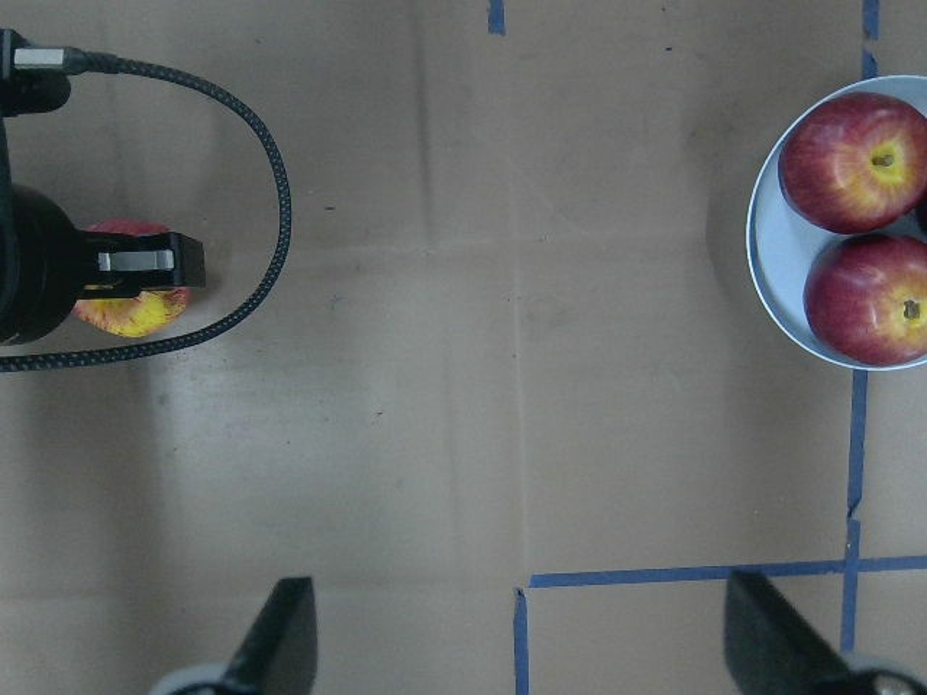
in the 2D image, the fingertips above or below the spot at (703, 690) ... Above.
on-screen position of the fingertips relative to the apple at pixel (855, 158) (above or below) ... Below.
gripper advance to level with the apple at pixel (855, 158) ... 22.3 cm.
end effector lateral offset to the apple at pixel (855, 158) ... Right 19.8 cm.
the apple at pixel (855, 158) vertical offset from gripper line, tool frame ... Up 14.0 cm.
